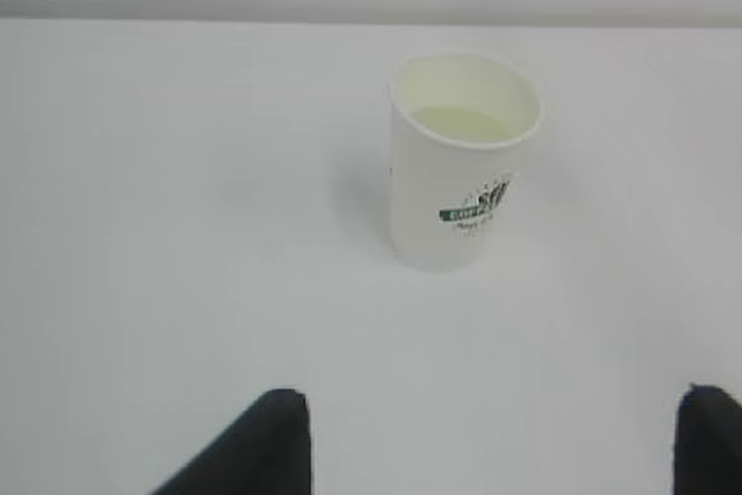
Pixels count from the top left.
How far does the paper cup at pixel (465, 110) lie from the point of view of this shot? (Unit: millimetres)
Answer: Around 508 mm.
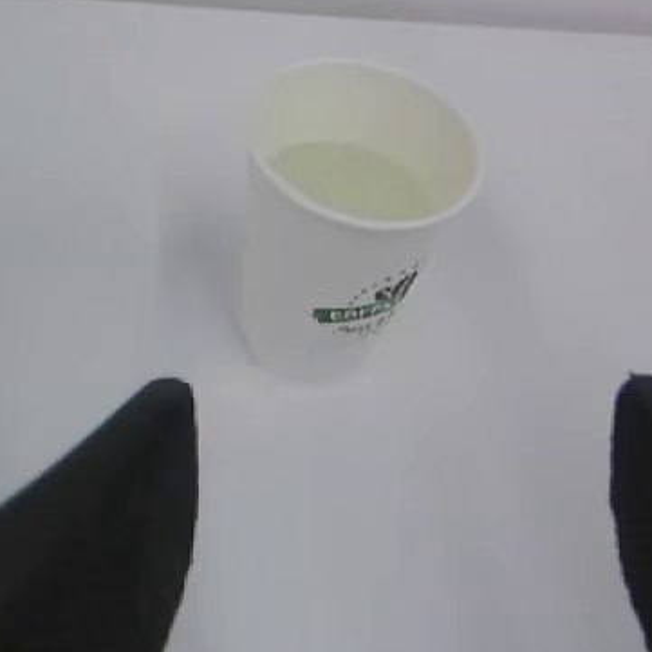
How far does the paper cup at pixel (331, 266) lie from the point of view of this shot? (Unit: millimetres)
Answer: Around 292 mm.
